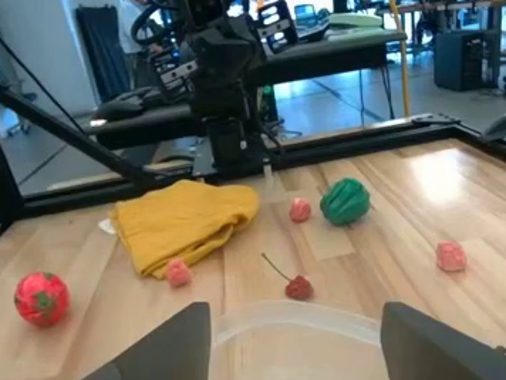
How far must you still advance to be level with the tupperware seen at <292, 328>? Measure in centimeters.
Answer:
22.5 centimeters.
